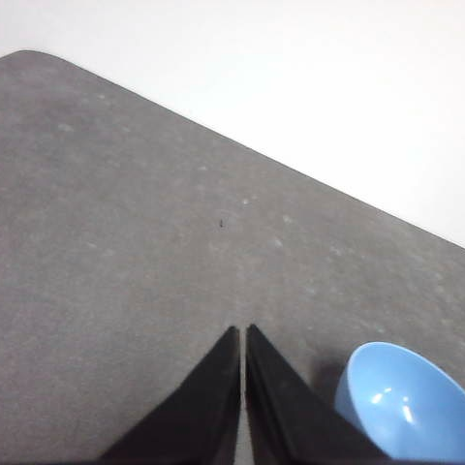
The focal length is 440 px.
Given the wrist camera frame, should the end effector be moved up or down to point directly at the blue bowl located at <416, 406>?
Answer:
Needs to go down.
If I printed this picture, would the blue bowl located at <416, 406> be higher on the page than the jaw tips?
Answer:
No.
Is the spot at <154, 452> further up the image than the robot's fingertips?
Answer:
No.
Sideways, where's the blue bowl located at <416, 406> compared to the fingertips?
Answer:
Probably 144 mm right.
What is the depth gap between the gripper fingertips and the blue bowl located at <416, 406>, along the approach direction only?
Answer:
193 mm along the approach axis.
